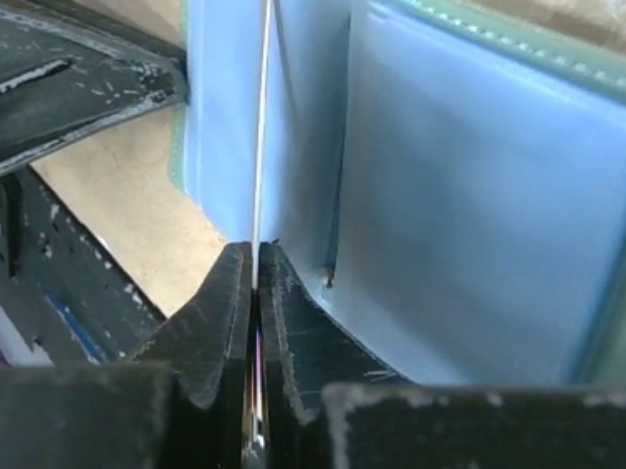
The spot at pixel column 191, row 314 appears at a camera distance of 0.10 m.
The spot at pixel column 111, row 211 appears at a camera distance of 0.28 m.
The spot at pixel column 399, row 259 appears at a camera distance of 0.15 m.
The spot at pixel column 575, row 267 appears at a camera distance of 0.12 m.
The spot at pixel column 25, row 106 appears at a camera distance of 0.19 m.
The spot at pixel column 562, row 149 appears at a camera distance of 0.11 m.
